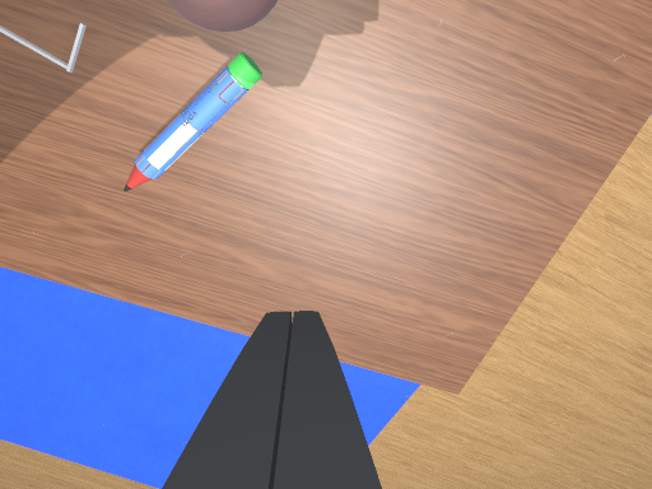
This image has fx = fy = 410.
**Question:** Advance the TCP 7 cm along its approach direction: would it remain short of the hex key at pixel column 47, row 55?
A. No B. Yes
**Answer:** B. Yes

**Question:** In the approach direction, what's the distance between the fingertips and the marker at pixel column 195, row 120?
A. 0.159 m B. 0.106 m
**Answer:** A. 0.159 m

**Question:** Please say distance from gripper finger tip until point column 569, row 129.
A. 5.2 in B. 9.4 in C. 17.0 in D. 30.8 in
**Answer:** B. 9.4 in

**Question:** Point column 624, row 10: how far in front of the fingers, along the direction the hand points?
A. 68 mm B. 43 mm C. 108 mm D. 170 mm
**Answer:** D. 170 mm

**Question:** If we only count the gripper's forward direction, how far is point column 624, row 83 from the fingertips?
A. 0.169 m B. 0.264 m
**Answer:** A. 0.169 m

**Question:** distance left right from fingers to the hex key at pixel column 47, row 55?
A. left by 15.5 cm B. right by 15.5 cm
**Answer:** A. left by 15.5 cm

